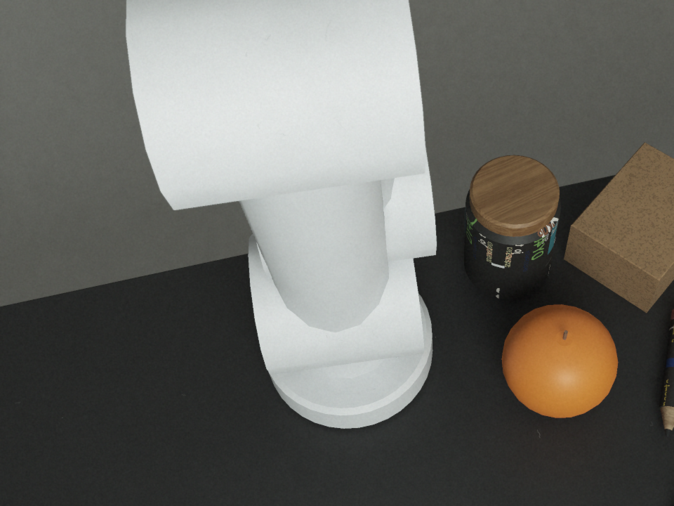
[INFO] the jar at (510, 226) observed depth: 65.9 cm.
[INFO] the box at (630, 230) depth estimate: 71.0 cm.
[INFO] farther-by pixel (412, 0) vs pixel (315, 360): 129.5 cm.
